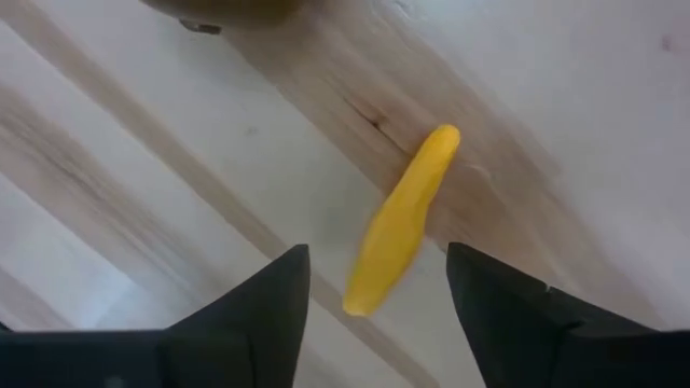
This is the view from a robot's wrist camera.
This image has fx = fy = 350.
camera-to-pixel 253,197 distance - 114 millimetres.
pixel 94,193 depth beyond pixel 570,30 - 23 millimetres.
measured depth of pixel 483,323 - 83 millimetres.
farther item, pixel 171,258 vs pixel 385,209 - Pixel 171,258.
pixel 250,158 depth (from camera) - 110 millimetres.
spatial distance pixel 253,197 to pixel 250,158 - 13 millimetres.
